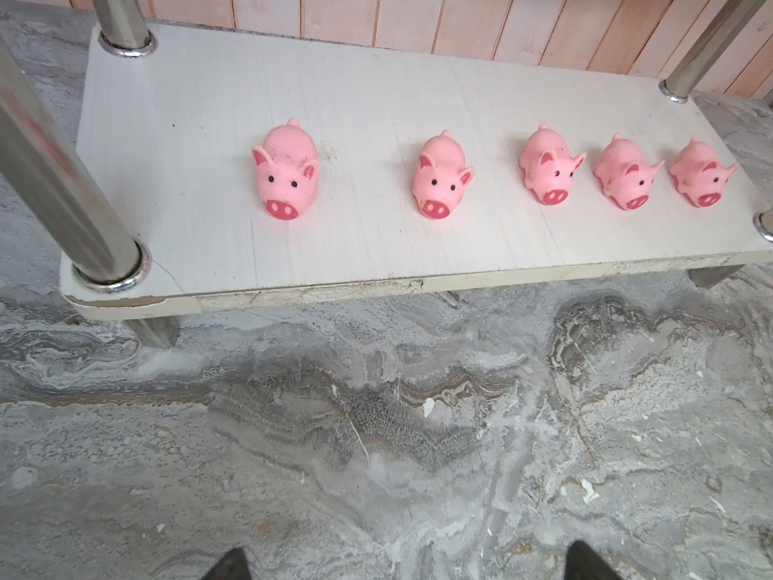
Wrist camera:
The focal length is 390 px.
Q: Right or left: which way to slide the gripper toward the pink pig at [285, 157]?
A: left
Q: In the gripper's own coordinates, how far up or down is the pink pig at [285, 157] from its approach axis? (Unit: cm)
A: up by 7.6 cm
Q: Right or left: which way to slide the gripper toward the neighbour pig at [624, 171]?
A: right
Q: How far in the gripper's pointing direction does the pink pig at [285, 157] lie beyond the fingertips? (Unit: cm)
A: 15.1 cm
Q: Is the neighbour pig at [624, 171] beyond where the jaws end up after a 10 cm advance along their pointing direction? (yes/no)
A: yes
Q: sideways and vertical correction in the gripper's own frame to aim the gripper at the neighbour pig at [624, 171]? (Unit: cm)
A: right by 14.6 cm / up by 6.4 cm
